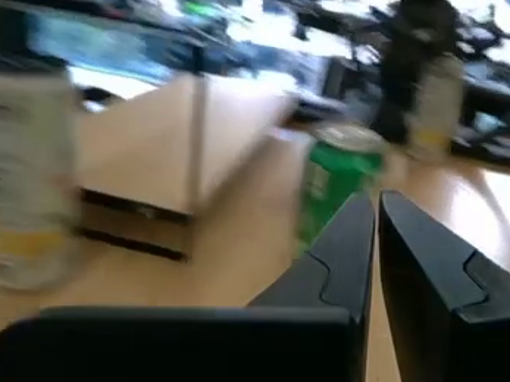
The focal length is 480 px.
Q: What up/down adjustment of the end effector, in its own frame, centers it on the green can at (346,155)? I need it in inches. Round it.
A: Move the gripper 3in down.
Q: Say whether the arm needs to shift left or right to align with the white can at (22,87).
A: My answer: left.
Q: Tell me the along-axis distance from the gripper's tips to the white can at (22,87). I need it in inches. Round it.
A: Roughly 7in.
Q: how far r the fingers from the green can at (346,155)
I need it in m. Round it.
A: The green can at (346,155) is 0.24m away.
